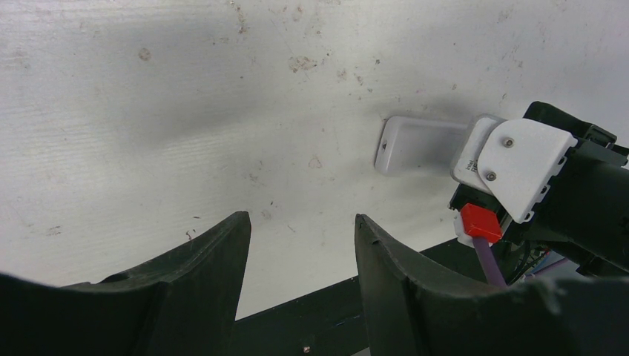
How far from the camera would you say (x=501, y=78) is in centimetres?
32.4

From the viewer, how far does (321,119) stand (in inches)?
10.03

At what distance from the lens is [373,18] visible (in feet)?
0.784

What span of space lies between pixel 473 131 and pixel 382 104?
108mm

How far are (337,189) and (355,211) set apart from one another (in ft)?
0.119

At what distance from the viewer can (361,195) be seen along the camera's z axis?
30.7 centimetres

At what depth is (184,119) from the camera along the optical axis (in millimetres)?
211

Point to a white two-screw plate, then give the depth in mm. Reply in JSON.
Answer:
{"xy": [523, 167], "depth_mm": 170}

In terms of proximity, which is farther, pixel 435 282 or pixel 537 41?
pixel 537 41

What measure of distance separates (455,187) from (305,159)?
0.198 meters

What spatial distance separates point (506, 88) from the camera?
33.4 centimetres

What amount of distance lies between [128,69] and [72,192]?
86 mm

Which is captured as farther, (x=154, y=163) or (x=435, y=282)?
(x=154, y=163)

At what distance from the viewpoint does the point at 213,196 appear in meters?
0.242

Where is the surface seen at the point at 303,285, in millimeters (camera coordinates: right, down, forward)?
(-9, 105, 325)

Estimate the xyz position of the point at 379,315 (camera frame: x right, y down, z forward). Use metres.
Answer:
(0.019, 0.039, 0.093)

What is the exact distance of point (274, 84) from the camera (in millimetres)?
227

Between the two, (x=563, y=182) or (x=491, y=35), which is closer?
(x=563, y=182)
